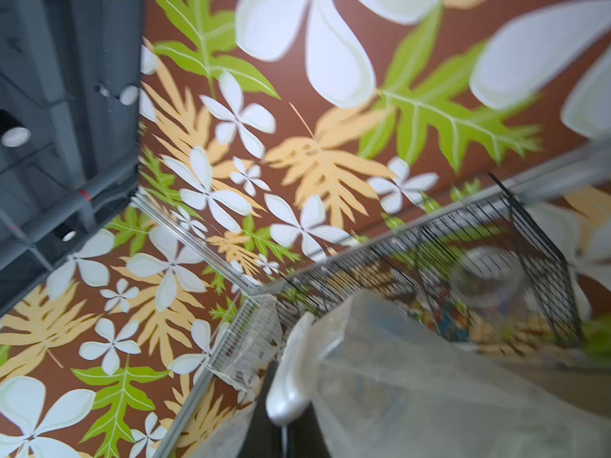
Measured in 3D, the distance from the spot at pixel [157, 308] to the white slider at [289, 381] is 33.9 inches.
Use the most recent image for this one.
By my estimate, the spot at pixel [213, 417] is 31.0 inches from the camera.
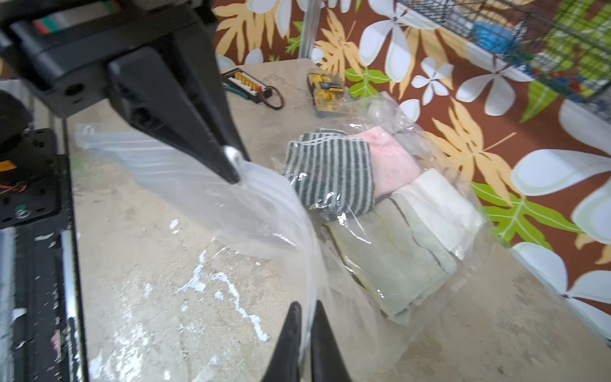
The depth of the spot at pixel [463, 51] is 18.0 inches.
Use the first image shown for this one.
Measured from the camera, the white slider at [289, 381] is 3.0 inches away.
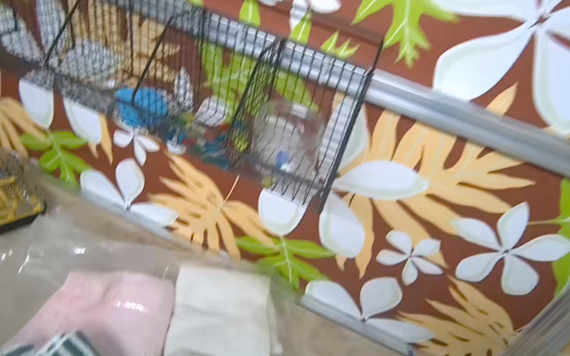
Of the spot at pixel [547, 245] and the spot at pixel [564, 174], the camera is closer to the spot at pixel [564, 174].
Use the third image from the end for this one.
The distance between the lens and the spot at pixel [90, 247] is 28.0 inches.
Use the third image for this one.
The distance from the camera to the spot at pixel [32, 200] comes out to 24.4 inches.
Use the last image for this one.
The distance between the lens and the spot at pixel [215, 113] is 21.7 inches.
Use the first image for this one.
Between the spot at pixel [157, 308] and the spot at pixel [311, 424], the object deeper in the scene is the spot at pixel [157, 308].
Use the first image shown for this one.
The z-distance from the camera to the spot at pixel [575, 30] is 10.0 inches.
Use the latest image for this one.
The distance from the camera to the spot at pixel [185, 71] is 21.3 inches.
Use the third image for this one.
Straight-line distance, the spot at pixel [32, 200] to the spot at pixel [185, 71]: 14.0 inches.
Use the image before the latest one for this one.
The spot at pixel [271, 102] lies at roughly 24.0 inches from the camera.
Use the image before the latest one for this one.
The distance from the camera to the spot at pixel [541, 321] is 15.4 inches.
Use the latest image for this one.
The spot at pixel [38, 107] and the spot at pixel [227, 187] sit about 15.9 inches from each other.
